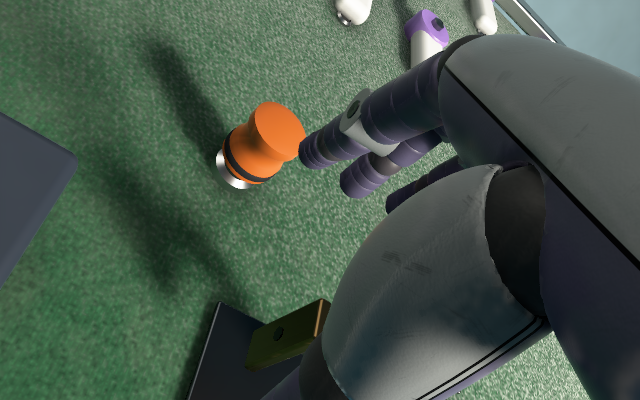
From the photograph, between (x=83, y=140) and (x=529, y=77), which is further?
(x=83, y=140)

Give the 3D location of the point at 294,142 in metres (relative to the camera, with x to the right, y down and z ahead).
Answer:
(-0.021, -0.048, 0.436)

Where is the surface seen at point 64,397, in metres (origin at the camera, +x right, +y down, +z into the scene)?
(-0.158, 0.122, 0.326)

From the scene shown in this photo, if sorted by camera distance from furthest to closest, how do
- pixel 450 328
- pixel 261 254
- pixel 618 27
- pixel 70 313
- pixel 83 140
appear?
1. pixel 618 27
2. pixel 261 254
3. pixel 83 140
4. pixel 70 313
5. pixel 450 328

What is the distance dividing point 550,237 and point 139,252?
370 millimetres

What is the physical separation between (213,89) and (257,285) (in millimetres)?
205

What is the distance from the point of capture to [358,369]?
96 millimetres

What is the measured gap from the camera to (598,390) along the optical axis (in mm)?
63

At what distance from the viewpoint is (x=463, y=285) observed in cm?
8.0

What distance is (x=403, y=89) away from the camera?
0.490 feet

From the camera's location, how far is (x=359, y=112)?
0.172 m

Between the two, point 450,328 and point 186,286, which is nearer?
point 450,328

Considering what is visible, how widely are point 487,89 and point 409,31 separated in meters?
0.810

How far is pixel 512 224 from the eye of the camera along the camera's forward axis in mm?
78

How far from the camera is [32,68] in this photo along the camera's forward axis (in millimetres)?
409

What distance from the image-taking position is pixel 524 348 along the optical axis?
0.284 feet

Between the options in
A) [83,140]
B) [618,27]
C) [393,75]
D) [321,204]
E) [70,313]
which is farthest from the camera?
[618,27]

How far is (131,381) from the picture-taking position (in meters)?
0.355

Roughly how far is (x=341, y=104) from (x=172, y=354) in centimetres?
38.7

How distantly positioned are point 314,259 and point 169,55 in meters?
0.243

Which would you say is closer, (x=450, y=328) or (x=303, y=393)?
(x=450, y=328)

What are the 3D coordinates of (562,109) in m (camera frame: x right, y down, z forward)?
(0.038, -0.014, 0.082)

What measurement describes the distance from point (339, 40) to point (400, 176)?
211 mm
